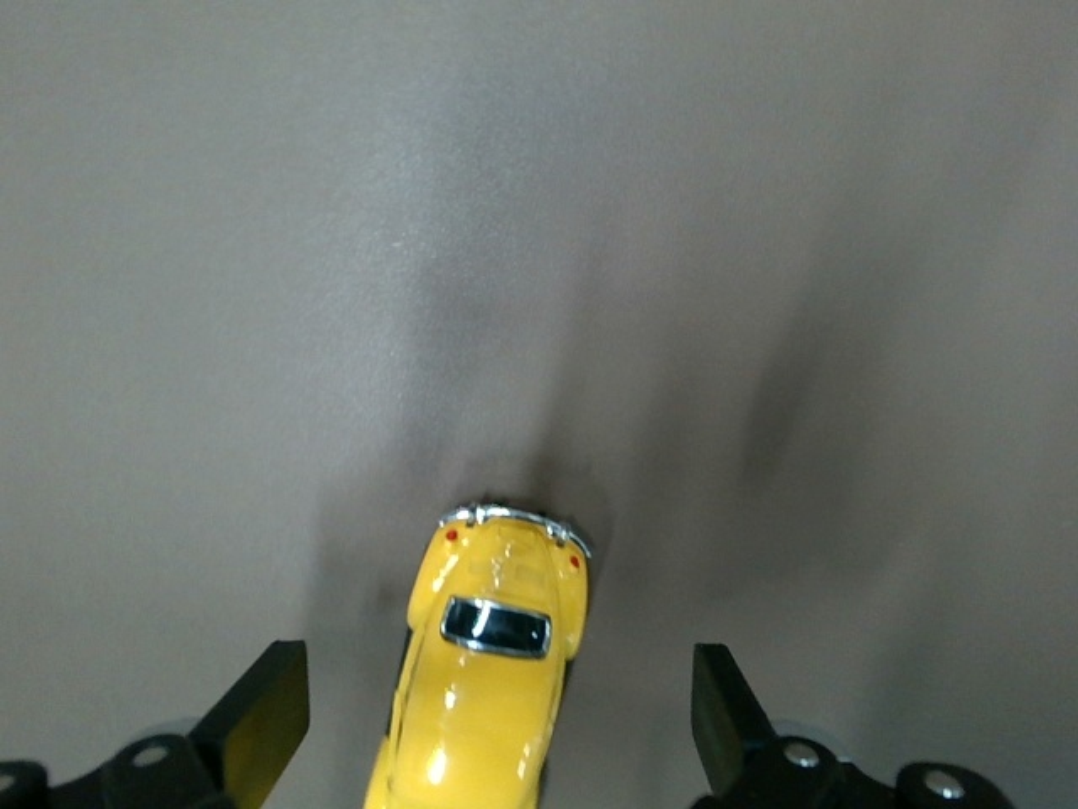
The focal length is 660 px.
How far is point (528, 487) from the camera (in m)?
0.174
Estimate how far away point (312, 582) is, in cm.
17.7
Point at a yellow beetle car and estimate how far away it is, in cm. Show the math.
Location: (499, 594)
Edge pixels: (407, 650), (563, 685)
Size in the image = √((563 − 407)² + (685 − 650)²) = 160 px
Physical size ≈ 3.8 cm
Depth = focal length × physical size / size in the image = 660 × 3.8 / 160 = 15.7 cm
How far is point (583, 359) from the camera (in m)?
0.169
